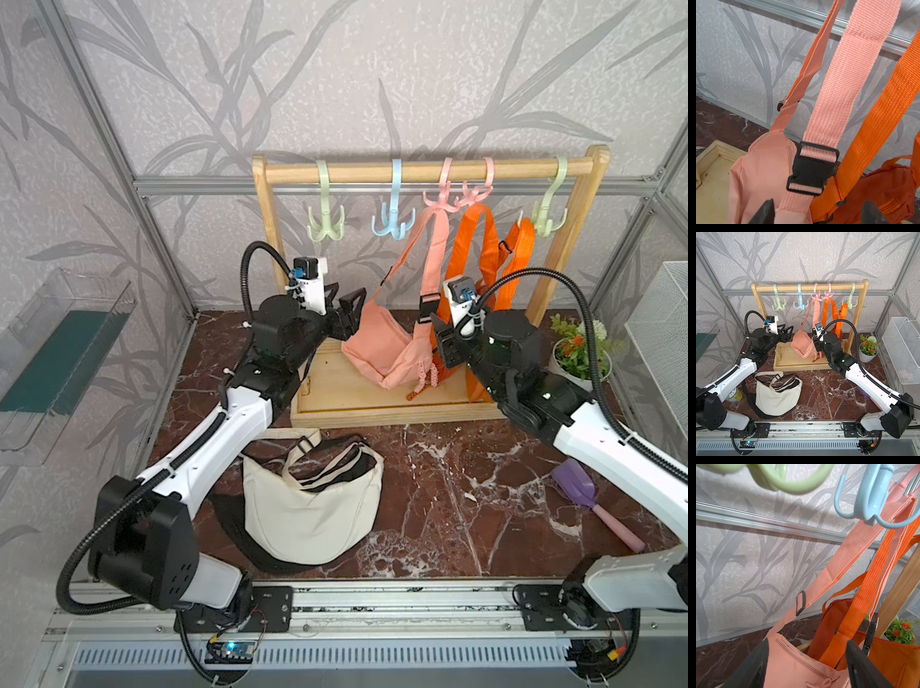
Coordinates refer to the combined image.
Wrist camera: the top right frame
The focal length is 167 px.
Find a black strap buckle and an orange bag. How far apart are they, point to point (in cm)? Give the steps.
Black strap buckle: pixel (811, 170), depth ≈ 17.7 cm
Orange bag: pixel (875, 193), depth ≈ 35.6 cm
Gap in the image plane ≈ 16.8 cm
Depth gap = 35.6 - 17.7 = 17.9 cm
Distance = √(gap in the image plane² + depth gap²) = √(16.8² + 17.9²) = 24.5 cm
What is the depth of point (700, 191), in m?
0.417
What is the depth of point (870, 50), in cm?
14.0
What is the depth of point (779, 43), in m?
0.494
